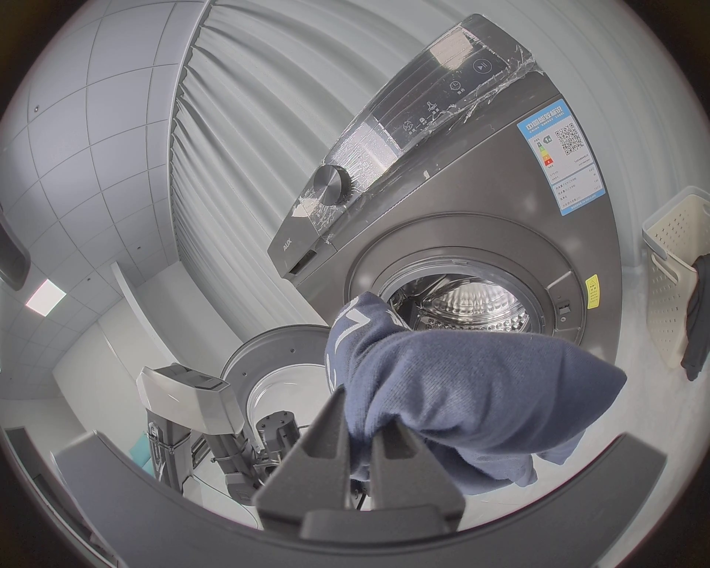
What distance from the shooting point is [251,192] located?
106.5 cm

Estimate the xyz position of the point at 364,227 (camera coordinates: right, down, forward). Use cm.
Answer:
(1.4, -8.4, 28.3)

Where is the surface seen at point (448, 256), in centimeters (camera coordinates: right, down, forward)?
(13.1, -3.9, 25.5)

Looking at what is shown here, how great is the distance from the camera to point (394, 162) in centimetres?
20.2

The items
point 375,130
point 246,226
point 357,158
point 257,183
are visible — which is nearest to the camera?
point 375,130

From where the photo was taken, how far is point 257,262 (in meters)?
1.471

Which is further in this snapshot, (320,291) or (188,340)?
(188,340)

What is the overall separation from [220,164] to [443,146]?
1.578 metres

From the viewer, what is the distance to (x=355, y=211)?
0.892ft

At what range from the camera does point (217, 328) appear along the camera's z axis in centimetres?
334.3

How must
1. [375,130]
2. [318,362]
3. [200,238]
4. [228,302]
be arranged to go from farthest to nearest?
[228,302]
[200,238]
[318,362]
[375,130]

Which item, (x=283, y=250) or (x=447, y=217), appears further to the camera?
(x=283, y=250)

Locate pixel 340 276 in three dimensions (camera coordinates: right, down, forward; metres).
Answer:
(-0.031, -0.014, 0.378)

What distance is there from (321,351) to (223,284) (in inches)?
99.38

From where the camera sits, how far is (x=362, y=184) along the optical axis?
0.781 ft

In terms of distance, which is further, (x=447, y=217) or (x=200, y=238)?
(x=200, y=238)

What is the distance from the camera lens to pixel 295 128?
2.362ft

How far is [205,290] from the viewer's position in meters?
3.212

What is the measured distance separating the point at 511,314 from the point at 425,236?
0.477m

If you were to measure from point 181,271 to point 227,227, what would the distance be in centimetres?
317.2

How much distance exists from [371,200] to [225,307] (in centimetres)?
348.2

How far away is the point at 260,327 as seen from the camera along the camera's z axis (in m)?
2.344

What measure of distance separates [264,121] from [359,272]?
1.041 meters
